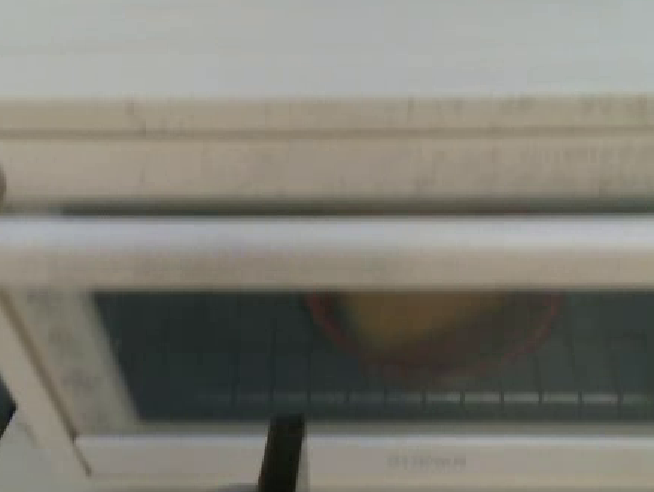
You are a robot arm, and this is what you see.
Length of the straight line joining point 385,278 and the handle @ 382,254, in cm? Digits only.
1.0
For the log: distance between point 446,367 and point 495,471, in cm? Digits only.
7.4
The handle @ 382,254 — depth, in cm? Digits only.
30.2
Which of point 67,491 or point 446,367 is the shorter distance from the camera?
point 446,367
What's the range from the camera to point 627,0, in cm? Digits only.
34.1
Depth estimate for point 75,371, please. Measure in cm. Digits only.
45.2
Say the depth of point 495,471. Measure in cm. Digits only.
50.3
